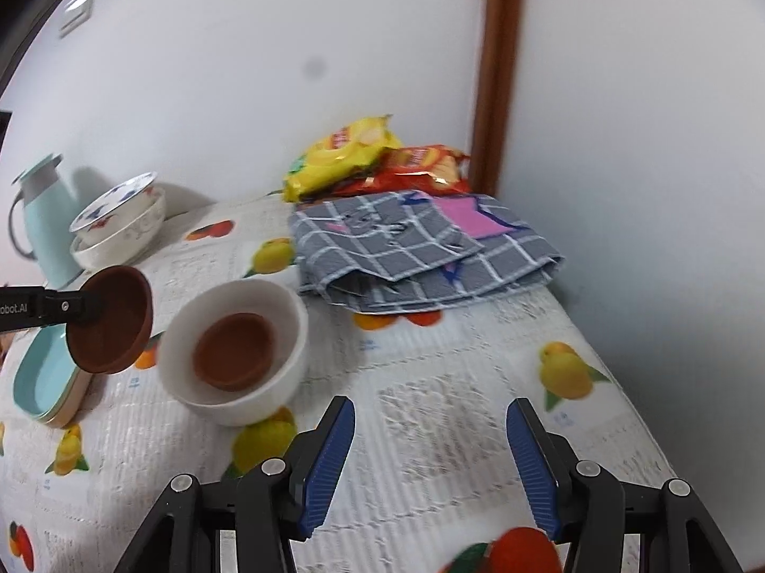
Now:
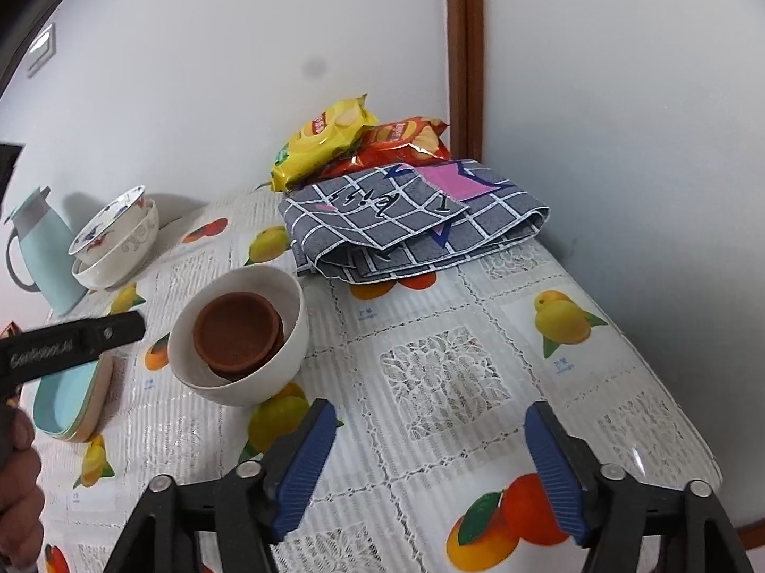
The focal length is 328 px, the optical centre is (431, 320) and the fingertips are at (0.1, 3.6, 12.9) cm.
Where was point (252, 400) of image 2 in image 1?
[240, 421]
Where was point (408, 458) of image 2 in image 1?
[397, 500]
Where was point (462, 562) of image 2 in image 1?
out of view
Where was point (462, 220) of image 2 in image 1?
[475, 259]
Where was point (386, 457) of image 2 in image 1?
[375, 497]
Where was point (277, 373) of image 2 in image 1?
[269, 396]
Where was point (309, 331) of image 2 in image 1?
[306, 356]
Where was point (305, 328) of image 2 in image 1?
[303, 353]
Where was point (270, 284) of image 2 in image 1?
[273, 304]
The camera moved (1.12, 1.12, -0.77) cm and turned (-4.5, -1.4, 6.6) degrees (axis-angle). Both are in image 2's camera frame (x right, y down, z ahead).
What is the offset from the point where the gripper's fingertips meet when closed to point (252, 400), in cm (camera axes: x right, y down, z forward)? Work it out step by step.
In image 1: (240, 421)
Lens distortion: too large to triangulate
Estimated depth ≈ 20.1 cm
Right of the camera ≈ -12.5 cm
Down from the camera ≈ 5.6 cm
From the fingertips = (right, down, depth) - fingertips = (-12.5, 5.6, 20.1) - (0.1, 3.6, 12.9) = (-12.6, 2.0, 7.2) cm
Between the fingers? no
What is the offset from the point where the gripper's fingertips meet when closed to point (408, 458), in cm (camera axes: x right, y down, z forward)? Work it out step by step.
In image 1: (397, 500)
Lens distortion: large, but it mostly cancels out here
With the camera's turn undone = (397, 500) rotated by (4.5, 1.4, -6.6) degrees = (425, 470)
Shift in x = 425 - 408 = 17 px
Pixels from centre = 425 - 431 = -6 px
Depth = (focal length · move right - pixels from centre · move ahead) / shift = (328 · 1.12 - (-6) · (-0.77)) / 17 = (367.36 - 4.62) / 17 = 362.74 / 17 = 21.3 cm
Right of the camera ≈ -1.6 cm
Down from the camera ≈ 9.6 cm
From the fingertips = (right, down, depth) - fingertips = (-1.6, 9.6, 21.3) - (0.1, 3.6, 12.9) = (-1.7, 6.0, 8.4) cm
Between the fingers? no
